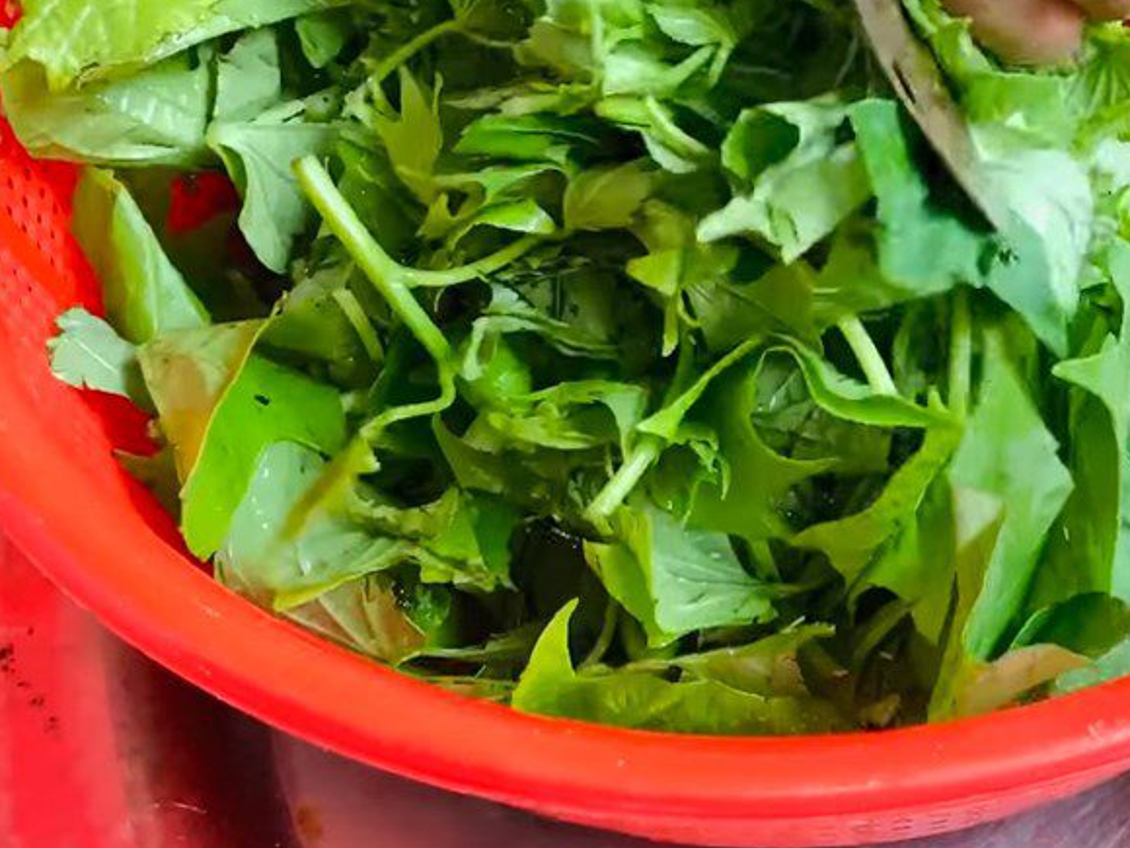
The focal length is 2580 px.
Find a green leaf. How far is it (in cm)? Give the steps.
Pixel: (1010, 492)
Edges: (951, 698), (1014, 332)
Size in pixels = sqrt((1014 - 951)^2 + (698 - 332)^2) = 371 px
Physical size ≈ 7.3 cm
Depth = focal length * physical size / size in pixels = 2580 * 7.3 / 371 = 50.8 cm
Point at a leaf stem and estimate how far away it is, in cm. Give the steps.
Pixel: (376, 266)
Edges: (301, 158), (454, 385)
Size in pixels = sqrt((454 - 301)^2 + (385 - 158)^2) = 274 px
Physical size ≈ 5.7 cm
Depth = focal length * physical size / size in pixels = 2580 * 5.7 / 274 = 53.7 cm
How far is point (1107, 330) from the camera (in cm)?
52.9
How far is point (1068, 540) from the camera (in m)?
0.516
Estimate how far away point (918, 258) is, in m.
0.494
